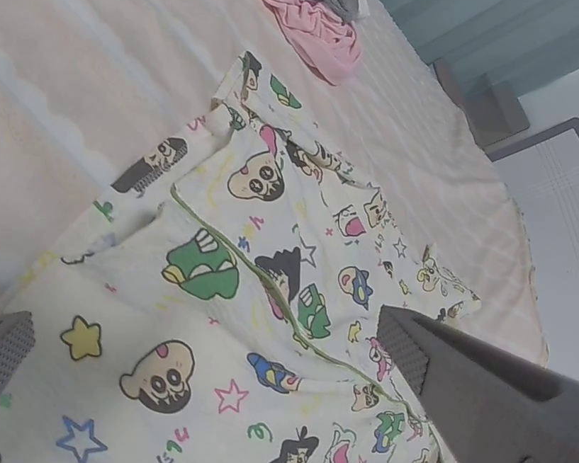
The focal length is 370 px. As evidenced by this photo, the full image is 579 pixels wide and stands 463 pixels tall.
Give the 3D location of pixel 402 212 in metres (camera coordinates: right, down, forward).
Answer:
(0.165, -0.024, 0.545)

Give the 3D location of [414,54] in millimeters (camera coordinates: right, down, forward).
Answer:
(446, -568, 1139)

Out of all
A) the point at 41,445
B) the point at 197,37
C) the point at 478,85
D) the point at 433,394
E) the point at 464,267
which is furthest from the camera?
the point at 478,85

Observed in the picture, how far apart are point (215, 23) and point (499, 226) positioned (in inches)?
34.20

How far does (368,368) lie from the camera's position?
1.130 ft

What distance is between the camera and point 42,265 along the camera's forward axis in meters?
0.153

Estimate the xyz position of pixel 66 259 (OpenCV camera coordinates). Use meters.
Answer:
(-0.108, 0.019, 0.162)

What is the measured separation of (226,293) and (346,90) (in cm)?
41.3

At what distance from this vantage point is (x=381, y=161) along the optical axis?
0.535 meters

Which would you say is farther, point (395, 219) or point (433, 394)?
point (395, 219)

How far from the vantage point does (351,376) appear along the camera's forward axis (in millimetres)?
322

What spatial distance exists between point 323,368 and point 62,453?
0.195 m

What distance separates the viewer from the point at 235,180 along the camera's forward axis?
25.9 centimetres

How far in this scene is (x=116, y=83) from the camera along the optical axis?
8.07 inches

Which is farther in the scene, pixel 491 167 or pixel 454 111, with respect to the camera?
pixel 454 111

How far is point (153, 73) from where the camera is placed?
232mm

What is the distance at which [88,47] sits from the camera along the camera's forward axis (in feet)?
0.625

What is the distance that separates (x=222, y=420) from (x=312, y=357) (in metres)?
0.089

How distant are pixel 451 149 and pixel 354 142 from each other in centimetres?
63.0

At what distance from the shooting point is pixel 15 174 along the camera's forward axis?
0.147m

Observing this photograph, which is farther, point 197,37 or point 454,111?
point 454,111

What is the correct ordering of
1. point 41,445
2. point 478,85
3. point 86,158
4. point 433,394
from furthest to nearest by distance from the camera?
point 478,85 > point 86,158 > point 41,445 > point 433,394

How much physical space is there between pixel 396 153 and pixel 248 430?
1.588ft
